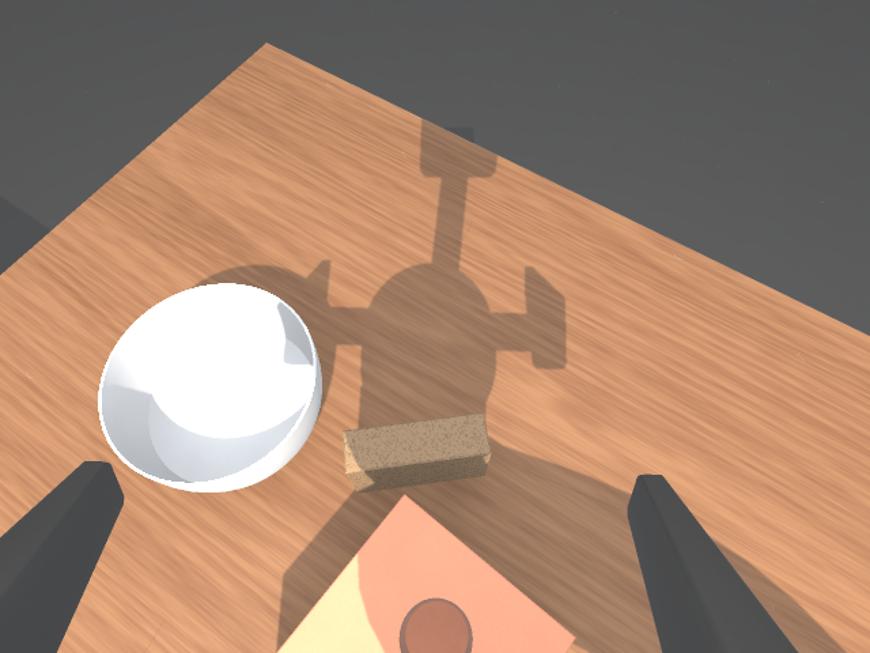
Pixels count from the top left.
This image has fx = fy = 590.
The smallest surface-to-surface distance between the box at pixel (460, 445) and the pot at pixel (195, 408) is 0.02 m.
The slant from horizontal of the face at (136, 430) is 77°.
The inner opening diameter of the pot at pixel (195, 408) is 0.10 m.
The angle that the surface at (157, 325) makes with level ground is 87°.
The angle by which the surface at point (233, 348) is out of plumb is 90°.
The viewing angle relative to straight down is 26°.
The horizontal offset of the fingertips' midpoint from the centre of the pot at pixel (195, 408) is 0.12 m.
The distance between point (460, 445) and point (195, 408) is 0.14 m.
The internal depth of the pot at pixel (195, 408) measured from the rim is 0.04 m.
